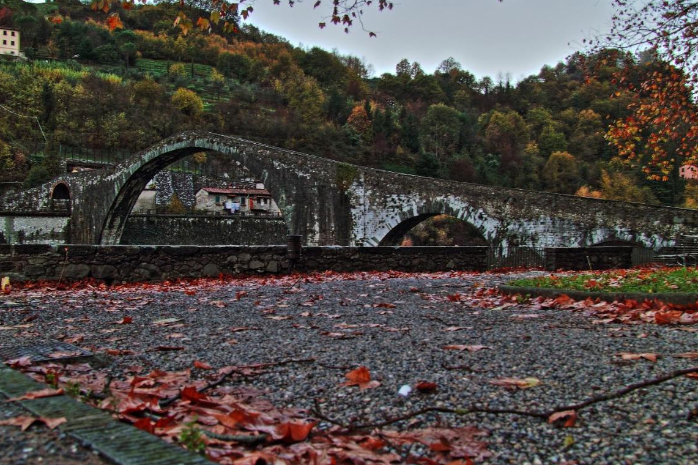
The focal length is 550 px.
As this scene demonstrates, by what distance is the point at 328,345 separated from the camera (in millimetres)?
3602

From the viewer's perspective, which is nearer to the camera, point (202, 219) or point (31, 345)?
point (31, 345)

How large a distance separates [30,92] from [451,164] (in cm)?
4695

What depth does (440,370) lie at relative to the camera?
115 inches

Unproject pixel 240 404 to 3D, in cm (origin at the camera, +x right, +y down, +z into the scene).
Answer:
(-47, 74, 237)

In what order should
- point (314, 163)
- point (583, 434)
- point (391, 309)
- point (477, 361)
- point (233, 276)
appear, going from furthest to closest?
point (314, 163) > point (233, 276) > point (391, 309) > point (477, 361) > point (583, 434)

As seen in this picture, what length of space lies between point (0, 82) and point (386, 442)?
61270 mm

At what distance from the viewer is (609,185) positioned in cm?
5979

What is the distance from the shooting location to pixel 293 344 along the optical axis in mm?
3638

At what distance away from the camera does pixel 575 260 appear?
12.3 metres

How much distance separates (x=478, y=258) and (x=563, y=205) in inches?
195

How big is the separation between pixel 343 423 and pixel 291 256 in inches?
306

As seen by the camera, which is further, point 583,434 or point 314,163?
point 314,163

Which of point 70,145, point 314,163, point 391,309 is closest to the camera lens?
point 391,309

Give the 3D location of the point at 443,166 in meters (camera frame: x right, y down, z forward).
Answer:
(11.79, -8.27, 69.13)

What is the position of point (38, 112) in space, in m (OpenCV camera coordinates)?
(-28.61, -11.03, 50.35)

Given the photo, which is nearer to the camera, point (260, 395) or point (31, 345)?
point (260, 395)

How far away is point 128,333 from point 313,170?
14256 mm

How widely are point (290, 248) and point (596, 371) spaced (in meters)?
7.34

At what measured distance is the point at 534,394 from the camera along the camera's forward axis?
8.20 feet

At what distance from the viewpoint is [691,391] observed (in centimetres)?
243

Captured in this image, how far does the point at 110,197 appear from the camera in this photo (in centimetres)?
2822

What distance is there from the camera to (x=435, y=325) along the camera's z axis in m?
4.42
